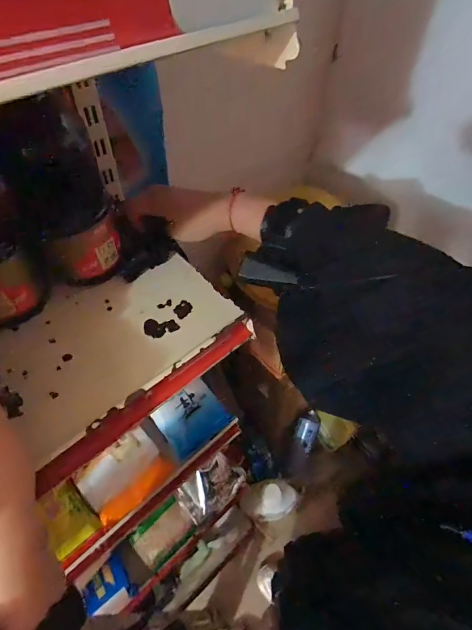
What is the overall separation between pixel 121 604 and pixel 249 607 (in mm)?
713

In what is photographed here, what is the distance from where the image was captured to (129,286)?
0.425m

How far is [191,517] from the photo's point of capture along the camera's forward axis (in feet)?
2.716

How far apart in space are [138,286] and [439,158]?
70.2 centimetres

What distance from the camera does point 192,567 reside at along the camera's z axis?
1099 millimetres

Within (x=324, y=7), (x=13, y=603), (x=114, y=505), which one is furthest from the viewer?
(x=324, y=7)

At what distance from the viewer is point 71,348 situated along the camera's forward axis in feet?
1.229

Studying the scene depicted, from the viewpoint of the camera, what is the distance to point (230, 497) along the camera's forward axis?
2.864ft

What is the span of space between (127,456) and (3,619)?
370 mm

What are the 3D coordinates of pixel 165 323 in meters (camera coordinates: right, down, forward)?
(-0.076, 0.009, 0.394)

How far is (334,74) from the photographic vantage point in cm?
74.1

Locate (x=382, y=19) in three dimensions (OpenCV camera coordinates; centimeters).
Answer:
(24.7, -49.8, 61.5)

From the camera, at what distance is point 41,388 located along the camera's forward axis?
0.343 meters

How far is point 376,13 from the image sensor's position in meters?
0.620

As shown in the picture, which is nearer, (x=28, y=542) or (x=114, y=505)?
(x=28, y=542)

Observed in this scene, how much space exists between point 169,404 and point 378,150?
828mm

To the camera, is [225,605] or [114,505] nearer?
[114,505]

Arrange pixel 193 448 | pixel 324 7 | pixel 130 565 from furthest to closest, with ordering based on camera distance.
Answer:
pixel 130 565 > pixel 324 7 > pixel 193 448

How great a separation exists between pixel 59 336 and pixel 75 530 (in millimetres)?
320

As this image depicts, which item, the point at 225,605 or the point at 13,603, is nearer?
the point at 13,603

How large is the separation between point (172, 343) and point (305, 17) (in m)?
0.749

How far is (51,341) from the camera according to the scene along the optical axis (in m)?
0.377

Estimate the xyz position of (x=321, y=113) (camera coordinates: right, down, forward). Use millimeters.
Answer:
(191, -451, 817)
